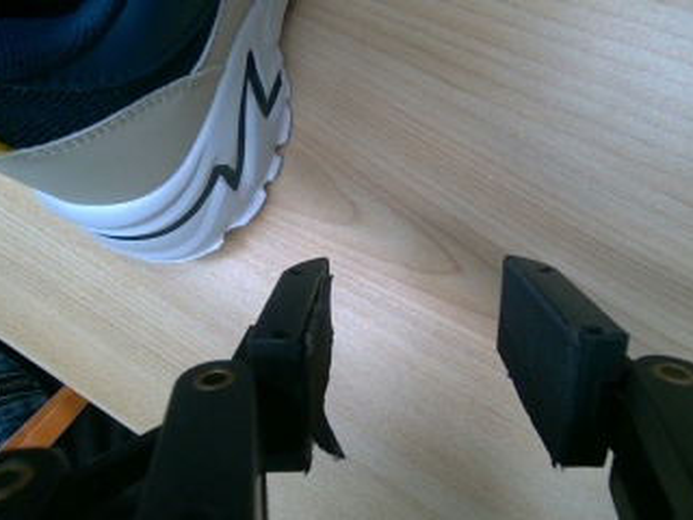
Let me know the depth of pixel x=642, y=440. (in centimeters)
Its depth is about 5.9 centimeters.
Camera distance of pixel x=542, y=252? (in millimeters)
The camera is 149 millimeters from pixel x=542, y=252.
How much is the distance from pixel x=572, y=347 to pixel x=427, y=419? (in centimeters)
Around 10.2 centimeters, point to point.
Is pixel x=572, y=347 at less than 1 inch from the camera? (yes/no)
no
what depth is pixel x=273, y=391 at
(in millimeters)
74 millimeters.
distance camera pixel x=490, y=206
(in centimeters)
15.3 centimeters from the camera.
